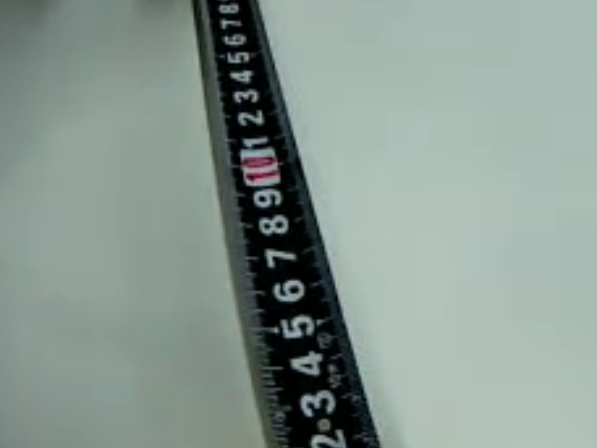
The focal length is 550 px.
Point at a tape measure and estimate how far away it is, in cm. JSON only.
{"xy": [307, 378], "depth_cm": 12.2}
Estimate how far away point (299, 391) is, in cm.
12.1
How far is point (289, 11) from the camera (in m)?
0.211
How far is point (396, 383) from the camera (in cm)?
13.8
